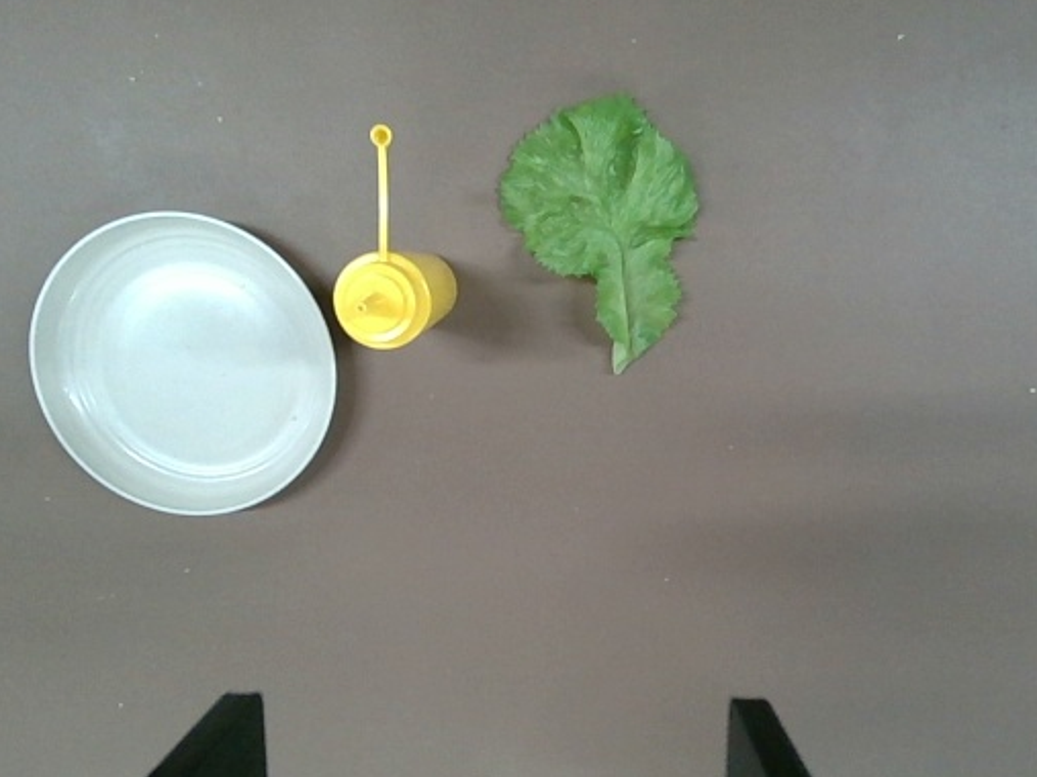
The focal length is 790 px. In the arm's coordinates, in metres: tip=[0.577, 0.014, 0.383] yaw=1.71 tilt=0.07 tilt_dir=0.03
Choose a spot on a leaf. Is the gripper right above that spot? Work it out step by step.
Leaf: pixel (598, 191)
Where the gripper would land: (537, 414)
Gap right in the image ≈ 0.040 m
Gap up in the image ≈ 0.145 m
Image right, in the arm's axes = (cos(yaw), sin(yaw)) = (cos(1.71), sin(1.71)) = (-0.139, 0.990)
Image up, in the arm's axes = (-sin(yaw), cos(yaw)) = (-0.990, -0.139)
Move = gap right * image right + gap up * image up = 0.040 * (-0.139, 0.990) + 0.145 * (-0.990, -0.139) = (-0.149, 0.019) m
Target = tip + move = (0.577, 0.014) + (-0.149, 0.019) = (0.428, 0.033) m
Distance to move = sqrt((-0.149)^2 + 0.019^2) = 0.150 m
Lined up (within 0.02 m)? 0.150 >= 0.02, so no
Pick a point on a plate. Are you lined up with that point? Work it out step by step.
Plate: pixel (178, 344)
Where the gripper would land: (537, 414)
Gap right in the image ≈ -0.238 m
Gap up in the image ≈ 0.051 m
Image right, in the arm's axes = (cos(yaw), sin(yaw)) = (cos(1.71), sin(1.71)) = (-0.139, 0.990)
Image up, in the arm's axes = (-sin(yaw), cos(yaw)) = (-0.990, -0.139)
Move = gap right * image right + gap up * image up = -0.238 * (-0.139, 0.990) + 0.051 * (-0.990, -0.139) = (-0.017, -0.243) m
Target = tip + move = (0.577, 0.014) + (-0.017, -0.243) = (0.560, -0.229) m
Distance to move = sqrt((-0.017)^2 + (-0.243)^2) = 0.244 m
Lined up (within 0.02 m)? 0.244 >= 0.02, so no
